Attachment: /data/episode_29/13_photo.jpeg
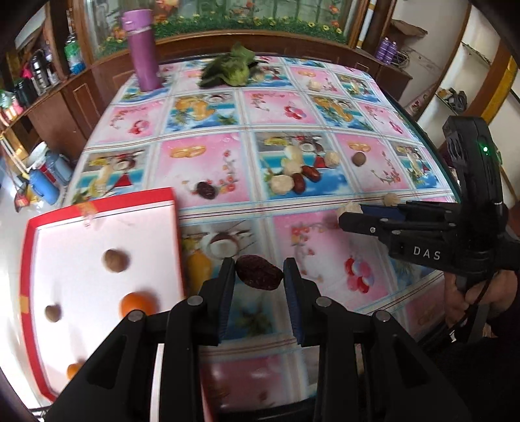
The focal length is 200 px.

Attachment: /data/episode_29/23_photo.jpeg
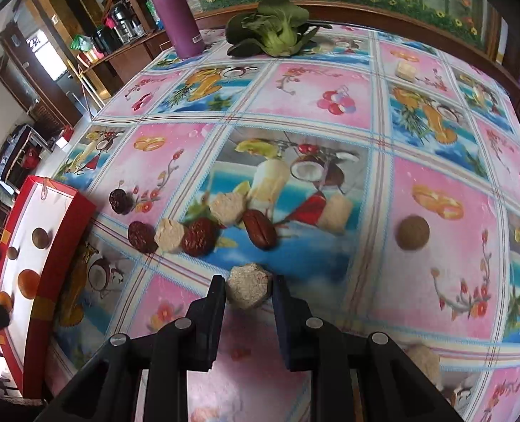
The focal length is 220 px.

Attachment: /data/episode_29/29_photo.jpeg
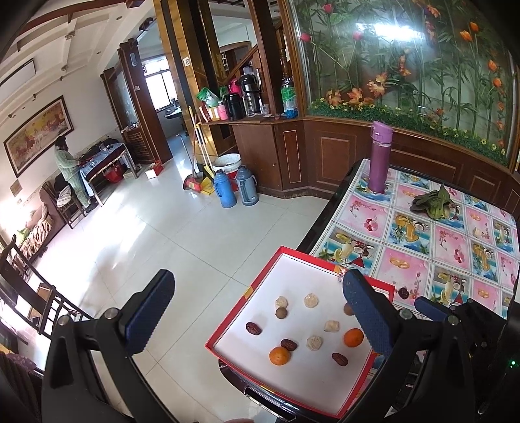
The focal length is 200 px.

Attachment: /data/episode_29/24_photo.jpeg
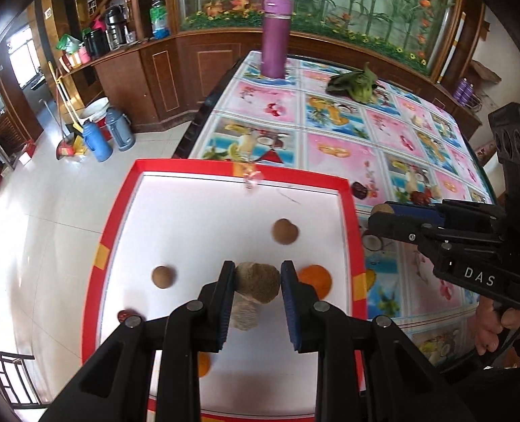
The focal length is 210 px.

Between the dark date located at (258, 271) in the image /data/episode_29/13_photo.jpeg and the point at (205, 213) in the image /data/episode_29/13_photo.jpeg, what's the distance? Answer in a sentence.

They're about 130mm apart.

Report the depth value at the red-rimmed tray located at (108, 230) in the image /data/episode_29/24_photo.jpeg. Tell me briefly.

Around 178mm.

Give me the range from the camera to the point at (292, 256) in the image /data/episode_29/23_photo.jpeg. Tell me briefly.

About 134mm from the camera.

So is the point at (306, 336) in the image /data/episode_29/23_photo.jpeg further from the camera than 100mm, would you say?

no

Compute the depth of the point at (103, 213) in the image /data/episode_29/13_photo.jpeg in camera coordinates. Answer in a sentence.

It's roughly 195mm from the lens.

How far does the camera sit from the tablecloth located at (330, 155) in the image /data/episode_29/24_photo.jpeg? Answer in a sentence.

It's roughly 300mm from the lens.

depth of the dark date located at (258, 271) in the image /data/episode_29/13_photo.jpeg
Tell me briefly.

Close to 116mm.

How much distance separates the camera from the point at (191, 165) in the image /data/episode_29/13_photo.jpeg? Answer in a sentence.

It's about 257mm away.

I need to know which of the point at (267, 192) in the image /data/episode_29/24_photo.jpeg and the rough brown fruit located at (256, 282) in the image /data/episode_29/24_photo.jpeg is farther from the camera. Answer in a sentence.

The point at (267, 192) in the image /data/episode_29/24_photo.jpeg is further away.

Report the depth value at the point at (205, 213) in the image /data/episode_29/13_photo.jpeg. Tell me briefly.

Close to 226mm.

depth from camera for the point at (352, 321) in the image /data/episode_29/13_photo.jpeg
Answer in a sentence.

I'd estimate 66mm.

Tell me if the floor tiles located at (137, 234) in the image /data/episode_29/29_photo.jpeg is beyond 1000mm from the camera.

yes

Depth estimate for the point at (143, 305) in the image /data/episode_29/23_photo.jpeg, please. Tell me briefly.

Approximately 132mm.

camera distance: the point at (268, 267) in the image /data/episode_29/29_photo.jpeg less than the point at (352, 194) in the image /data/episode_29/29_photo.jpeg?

yes

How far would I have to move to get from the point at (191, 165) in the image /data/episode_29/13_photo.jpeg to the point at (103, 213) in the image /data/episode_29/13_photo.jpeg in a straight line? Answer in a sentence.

It comes to 137mm.

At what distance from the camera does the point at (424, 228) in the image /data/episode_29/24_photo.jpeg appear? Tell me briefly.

Around 100mm.

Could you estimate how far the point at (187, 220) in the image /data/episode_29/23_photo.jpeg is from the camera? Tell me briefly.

161mm or so.

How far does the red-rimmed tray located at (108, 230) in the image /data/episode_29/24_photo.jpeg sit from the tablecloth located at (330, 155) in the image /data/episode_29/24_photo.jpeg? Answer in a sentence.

That's roughly 315mm.

